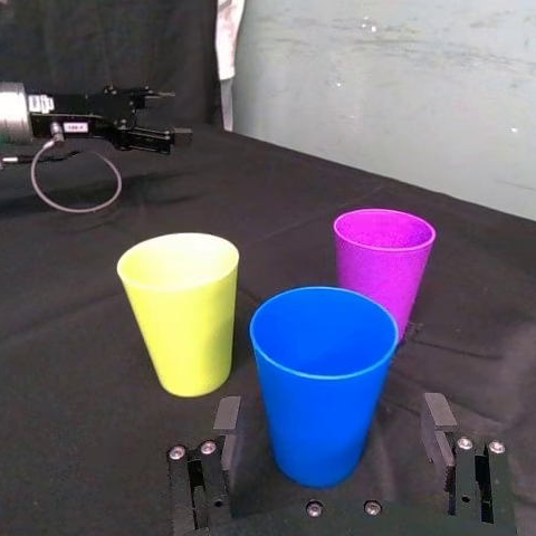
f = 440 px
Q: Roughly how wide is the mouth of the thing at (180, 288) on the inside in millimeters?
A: 59
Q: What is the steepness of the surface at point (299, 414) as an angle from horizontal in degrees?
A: 83
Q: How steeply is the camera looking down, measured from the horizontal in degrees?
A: 30
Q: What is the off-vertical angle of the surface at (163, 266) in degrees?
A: 10
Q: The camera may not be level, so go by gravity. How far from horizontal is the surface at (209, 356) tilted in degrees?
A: 81
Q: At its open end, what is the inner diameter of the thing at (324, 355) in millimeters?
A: 64
